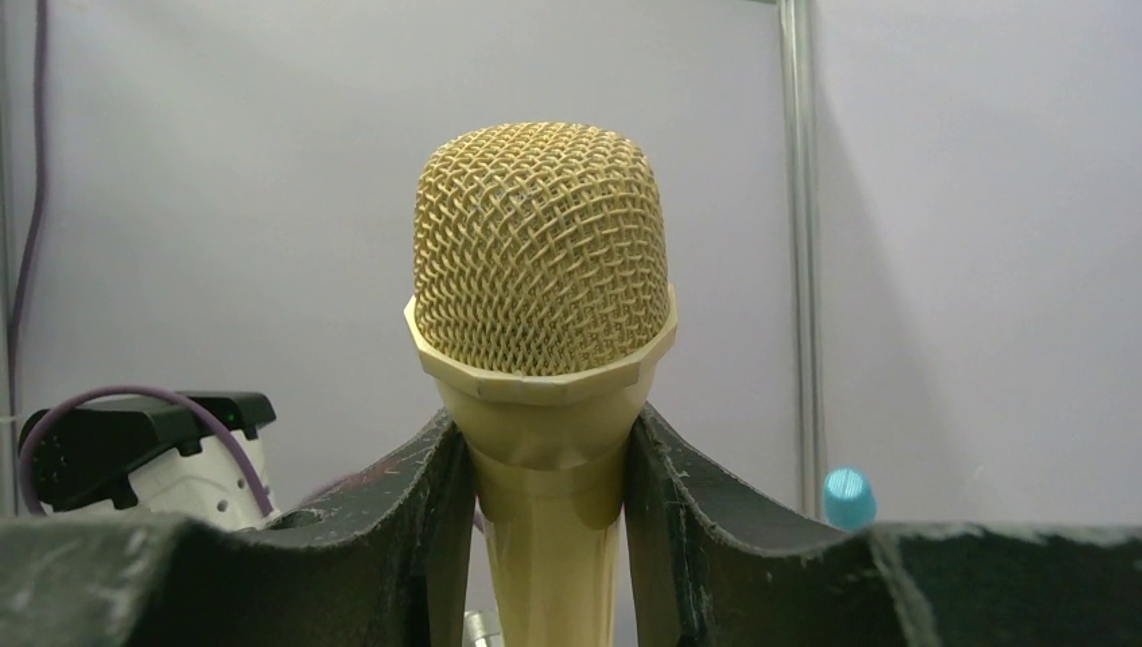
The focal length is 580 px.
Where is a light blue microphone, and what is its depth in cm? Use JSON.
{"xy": [850, 502], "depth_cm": 51.0}
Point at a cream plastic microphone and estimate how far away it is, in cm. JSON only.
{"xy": [540, 313], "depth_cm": 9.0}
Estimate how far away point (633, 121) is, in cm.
83.7
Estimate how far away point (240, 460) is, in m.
0.378
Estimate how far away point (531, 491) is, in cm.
11.4
